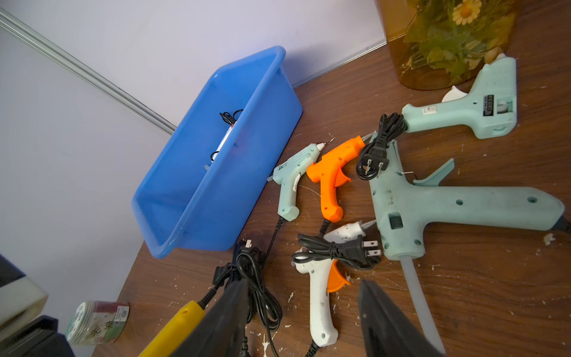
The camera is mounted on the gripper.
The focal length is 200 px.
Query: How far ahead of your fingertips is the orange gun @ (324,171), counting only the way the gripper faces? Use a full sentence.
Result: In the pointing direction, the distance still to close between the jaws and the orange gun @ (324,171) is 22.8 cm.
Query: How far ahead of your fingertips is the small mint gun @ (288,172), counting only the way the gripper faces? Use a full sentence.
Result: In the pointing direction, the distance still to close between the jaws and the small mint gun @ (288,172) is 27.0 cm.
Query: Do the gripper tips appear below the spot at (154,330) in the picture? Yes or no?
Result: No.
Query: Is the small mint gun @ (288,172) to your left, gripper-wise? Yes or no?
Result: Yes.
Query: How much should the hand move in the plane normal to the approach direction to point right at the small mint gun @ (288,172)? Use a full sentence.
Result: To center the small mint gun @ (288,172) on the tool axis, the gripper moves 1.9 cm left and 6.5 cm down.
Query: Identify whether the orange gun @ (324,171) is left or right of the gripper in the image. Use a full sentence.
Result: With respect to the fingers, the orange gun @ (324,171) is located on the right.
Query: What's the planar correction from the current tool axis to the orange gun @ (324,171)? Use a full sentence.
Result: The in-plane displacement from the gripper axis to the orange gun @ (324,171) amounts to 4.0 cm right and 4.3 cm down.
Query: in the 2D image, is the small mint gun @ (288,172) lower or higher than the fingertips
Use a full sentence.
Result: In the 2D image, the small mint gun @ (288,172) appears higher than the fingertips.
